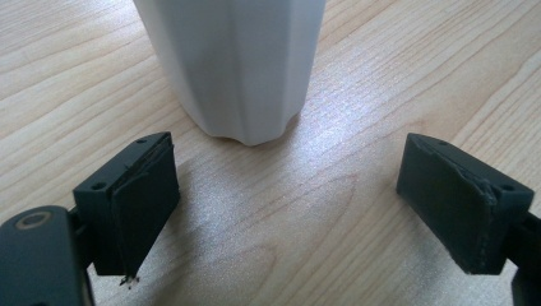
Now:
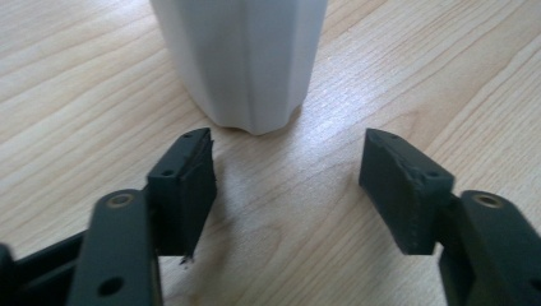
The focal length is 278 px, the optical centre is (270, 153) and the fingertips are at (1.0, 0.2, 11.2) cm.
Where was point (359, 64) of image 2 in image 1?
[360, 71]
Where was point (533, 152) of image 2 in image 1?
out of view
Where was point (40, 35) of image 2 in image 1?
[25, 40]
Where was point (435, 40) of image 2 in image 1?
[440, 46]
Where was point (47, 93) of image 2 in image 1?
[29, 101]
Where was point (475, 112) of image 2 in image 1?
[485, 122]
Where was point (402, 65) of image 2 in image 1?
[406, 72]
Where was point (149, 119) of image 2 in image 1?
[136, 128]
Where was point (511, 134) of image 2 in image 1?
[525, 145]
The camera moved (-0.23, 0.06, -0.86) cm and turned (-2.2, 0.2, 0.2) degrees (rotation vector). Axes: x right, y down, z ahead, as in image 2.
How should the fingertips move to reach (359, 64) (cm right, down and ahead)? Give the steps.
In image 1: (360, 71)
Lens distortion: small
Without the rotation = (360, 71) rotated by (2.2, -0.2, -0.2) degrees = (360, 59)
Shift in y = 59 - 64 = -5 px, too small to triangulate
Depth by eye ≈ 13.4 cm
Right of the camera = (x - centre x) * depth / focal length = (359 - 270) * 13.4 / 278 = 4.3 cm
Down from the camera = (y - centre y) * depth / focal length = (64 - 153) * 13.4 / 278 = -4.3 cm
Offset = (right, down, depth) - fingertips = (4.3, -4.3, 13.4) - (1.0, 0.2, 11.2) = (3.3, -4.5, 2.2) cm
Is that point where the fingertips would close? no
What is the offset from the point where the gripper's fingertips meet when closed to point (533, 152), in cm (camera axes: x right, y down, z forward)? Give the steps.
In image 1: out of view, so can't triangulate
Depth by eye ≈ 11.8 cm
Right of the camera = (x - centre x) * depth / focal length = (533 - 270) * 11.8 / 278 = 11.2 cm
Down from the camera = (y - centre y) * depth / focal length = (152 - 153) * 11.8 / 278 = 0.0 cm
Offset = (right, down, depth) - fingertips = (11.2, 0.0, 11.8) - (1.0, 0.2, 11.2) = (10.2, -0.2, 0.6) cm
Is that point where the fingertips would close? no
